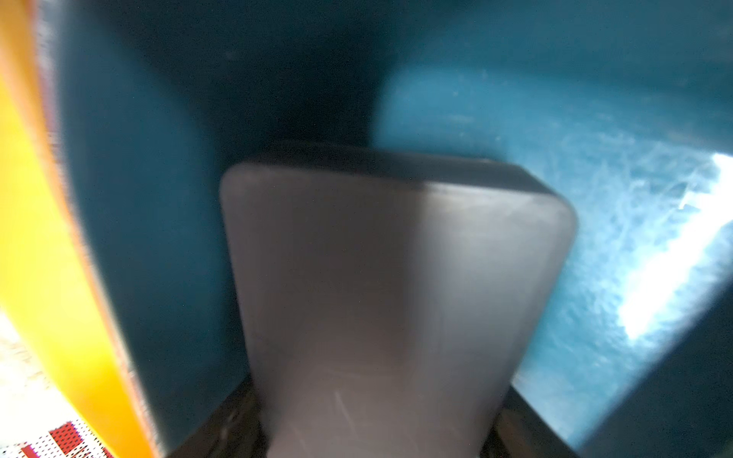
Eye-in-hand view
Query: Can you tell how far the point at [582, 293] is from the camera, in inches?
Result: About 2.7 inches.
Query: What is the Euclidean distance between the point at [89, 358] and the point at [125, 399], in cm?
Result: About 3.7 centimeters.
